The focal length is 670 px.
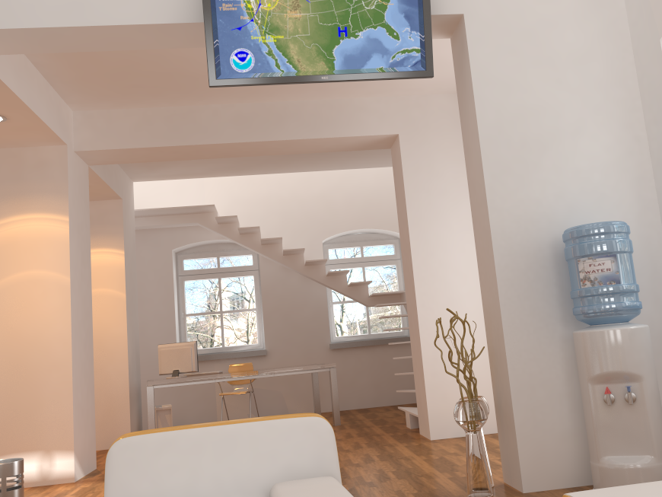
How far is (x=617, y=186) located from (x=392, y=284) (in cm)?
850

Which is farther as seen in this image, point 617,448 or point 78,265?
point 78,265

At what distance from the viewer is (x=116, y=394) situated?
26.7 ft

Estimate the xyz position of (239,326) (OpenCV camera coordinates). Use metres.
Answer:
(-1.66, 1.41, 12.33)

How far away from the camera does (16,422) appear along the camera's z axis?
589 cm

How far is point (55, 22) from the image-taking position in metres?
4.13

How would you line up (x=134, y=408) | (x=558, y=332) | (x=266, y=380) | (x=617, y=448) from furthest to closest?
1. (x=266, y=380)
2. (x=134, y=408)
3. (x=558, y=332)
4. (x=617, y=448)

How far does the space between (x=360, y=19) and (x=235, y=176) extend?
6700 millimetres

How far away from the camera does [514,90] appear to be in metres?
4.29

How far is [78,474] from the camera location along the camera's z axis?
5.98 meters

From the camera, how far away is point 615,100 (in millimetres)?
4332

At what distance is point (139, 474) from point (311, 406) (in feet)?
25.1

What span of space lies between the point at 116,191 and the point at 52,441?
327 centimetres

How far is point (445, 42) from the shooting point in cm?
566

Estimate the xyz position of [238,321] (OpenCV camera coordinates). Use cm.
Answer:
(-168, 133, 1234)

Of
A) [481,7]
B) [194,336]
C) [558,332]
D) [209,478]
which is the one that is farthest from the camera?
[194,336]

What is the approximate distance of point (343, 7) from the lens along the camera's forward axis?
410 centimetres

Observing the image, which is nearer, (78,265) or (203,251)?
(78,265)

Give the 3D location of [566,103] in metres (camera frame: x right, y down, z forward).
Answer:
(1.52, -0.93, 4.30)

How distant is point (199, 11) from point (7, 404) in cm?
383

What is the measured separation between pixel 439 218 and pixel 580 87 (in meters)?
2.51

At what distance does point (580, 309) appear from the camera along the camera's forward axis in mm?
3784

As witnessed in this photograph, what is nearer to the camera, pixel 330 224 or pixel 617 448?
pixel 617 448
